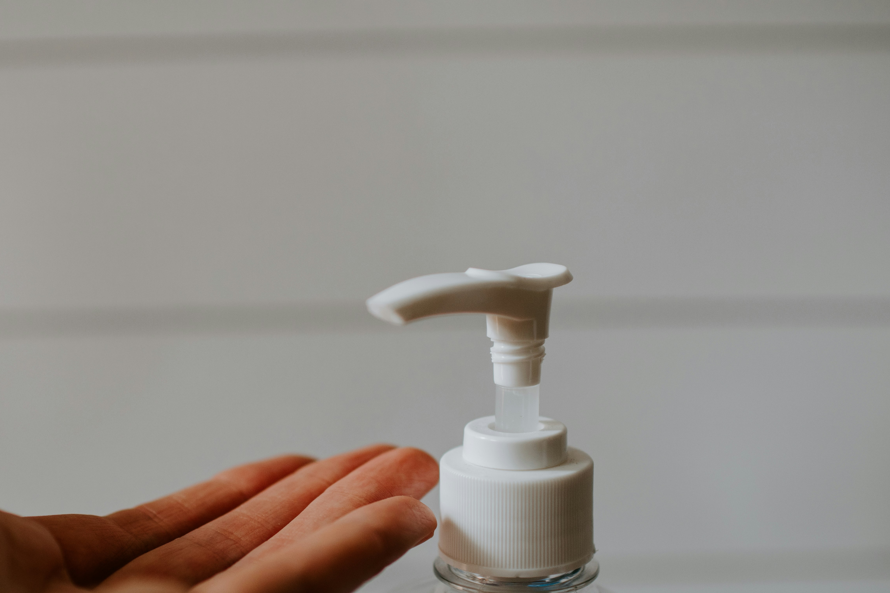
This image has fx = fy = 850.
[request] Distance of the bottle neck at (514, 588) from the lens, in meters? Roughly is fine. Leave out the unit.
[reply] 0.19
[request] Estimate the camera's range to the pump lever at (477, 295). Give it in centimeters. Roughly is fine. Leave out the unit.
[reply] 17
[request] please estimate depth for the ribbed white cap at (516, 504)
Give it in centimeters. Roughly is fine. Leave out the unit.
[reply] 18
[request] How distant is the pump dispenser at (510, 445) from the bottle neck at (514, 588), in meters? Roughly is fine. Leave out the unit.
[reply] 0.03
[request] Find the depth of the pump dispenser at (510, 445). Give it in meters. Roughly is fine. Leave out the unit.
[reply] 0.18
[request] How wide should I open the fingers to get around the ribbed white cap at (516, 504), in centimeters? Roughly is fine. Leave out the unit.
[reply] 4
